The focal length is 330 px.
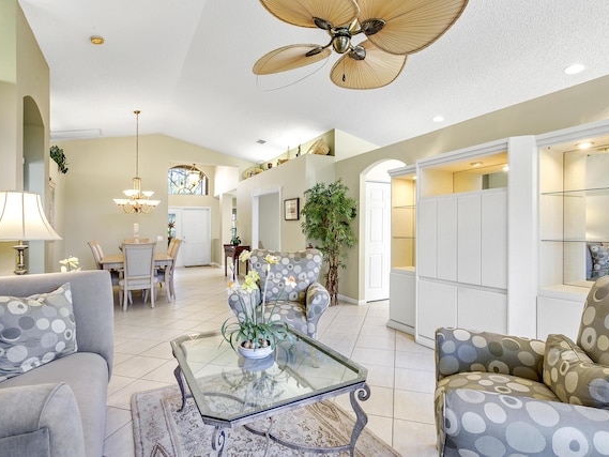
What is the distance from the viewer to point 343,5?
4.45 feet

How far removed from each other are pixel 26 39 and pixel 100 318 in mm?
2714

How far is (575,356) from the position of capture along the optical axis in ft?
4.46

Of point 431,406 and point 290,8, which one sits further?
point 431,406

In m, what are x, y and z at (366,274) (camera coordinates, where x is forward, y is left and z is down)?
(5.16, -0.96, 0.72)

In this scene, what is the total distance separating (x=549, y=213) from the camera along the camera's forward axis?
2.63 meters

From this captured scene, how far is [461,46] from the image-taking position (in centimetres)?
297

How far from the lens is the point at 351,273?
523cm

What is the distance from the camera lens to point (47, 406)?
81 cm

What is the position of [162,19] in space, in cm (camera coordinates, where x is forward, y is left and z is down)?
(324, 142, -208)

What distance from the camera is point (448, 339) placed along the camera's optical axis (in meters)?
1.71

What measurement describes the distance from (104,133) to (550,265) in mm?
7314

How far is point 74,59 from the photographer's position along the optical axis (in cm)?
363

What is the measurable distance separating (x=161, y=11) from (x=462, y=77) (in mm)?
3031

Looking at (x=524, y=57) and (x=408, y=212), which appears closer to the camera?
(x=524, y=57)

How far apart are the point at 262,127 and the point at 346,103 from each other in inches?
77.7

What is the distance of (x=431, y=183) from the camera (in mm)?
3516

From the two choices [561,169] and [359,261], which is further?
[359,261]

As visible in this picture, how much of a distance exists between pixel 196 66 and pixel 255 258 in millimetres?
2713

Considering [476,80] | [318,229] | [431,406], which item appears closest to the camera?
[431,406]

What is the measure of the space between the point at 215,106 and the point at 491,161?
420cm

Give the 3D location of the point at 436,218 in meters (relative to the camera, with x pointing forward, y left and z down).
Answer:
(3.30, -1.30, -0.10)

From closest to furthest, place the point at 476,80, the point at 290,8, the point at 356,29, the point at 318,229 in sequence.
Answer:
the point at 290,8 < the point at 356,29 < the point at 476,80 < the point at 318,229
